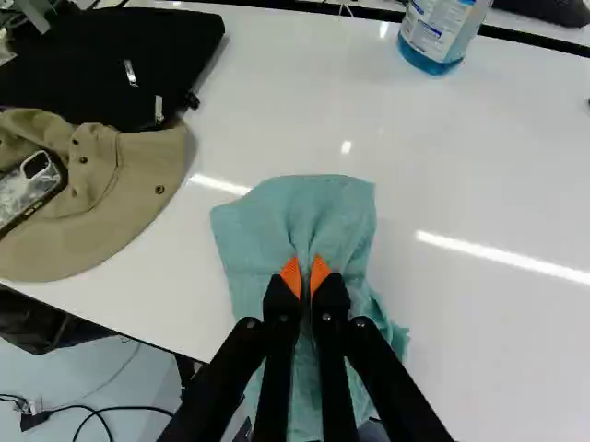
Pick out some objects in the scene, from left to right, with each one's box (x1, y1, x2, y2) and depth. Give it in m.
- beige bucket hat: [0, 109, 187, 282], 0.287 m
- black fabric bag: [0, 7, 225, 132], 0.301 m
- blue liquid bottle: [397, 0, 491, 76], 0.303 m

